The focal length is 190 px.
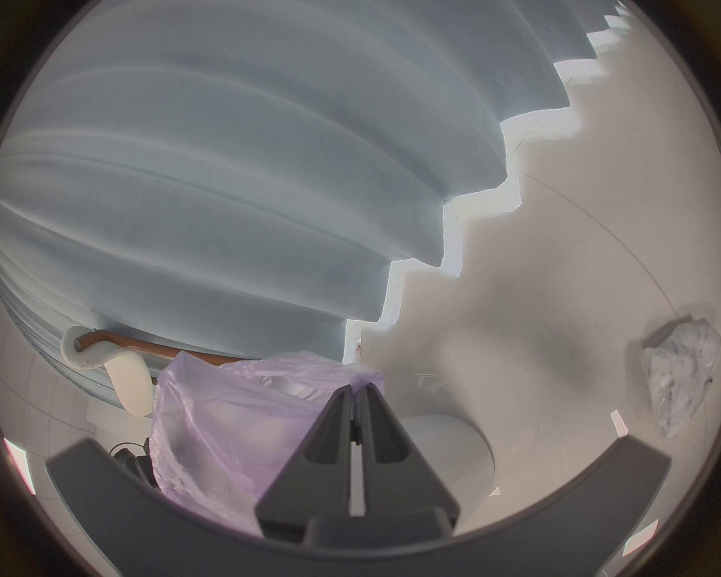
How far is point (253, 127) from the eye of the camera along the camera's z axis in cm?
15.7

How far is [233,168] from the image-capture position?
0.155 metres

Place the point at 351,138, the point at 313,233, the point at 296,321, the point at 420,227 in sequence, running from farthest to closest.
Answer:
1. the point at 296,321
2. the point at 313,233
3. the point at 420,227
4. the point at 351,138

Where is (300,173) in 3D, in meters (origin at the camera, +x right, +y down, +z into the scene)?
(-0.064, -0.127, 0.187)

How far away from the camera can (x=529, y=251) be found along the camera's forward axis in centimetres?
21.9

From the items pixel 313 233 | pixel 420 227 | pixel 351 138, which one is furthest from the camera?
pixel 313 233

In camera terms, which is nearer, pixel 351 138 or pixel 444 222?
pixel 351 138

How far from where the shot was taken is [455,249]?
0.332 m

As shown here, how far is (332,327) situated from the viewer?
1.734 ft

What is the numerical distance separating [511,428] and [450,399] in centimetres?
10.7

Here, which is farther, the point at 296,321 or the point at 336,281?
the point at 296,321

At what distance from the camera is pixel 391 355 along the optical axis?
408 mm

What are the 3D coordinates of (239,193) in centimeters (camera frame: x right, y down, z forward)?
(-18.1, -14.5, 24.5)

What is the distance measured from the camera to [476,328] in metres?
0.269

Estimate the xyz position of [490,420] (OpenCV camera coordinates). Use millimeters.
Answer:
(184, 182, 207)

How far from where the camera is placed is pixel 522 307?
0.710 ft

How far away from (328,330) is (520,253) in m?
0.462

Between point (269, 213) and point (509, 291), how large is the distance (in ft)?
1.277

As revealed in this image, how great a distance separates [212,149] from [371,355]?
0.474 meters

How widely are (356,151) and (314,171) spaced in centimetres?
7.7

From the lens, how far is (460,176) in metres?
0.248

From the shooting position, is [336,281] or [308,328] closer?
[336,281]

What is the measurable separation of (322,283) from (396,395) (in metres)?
0.272
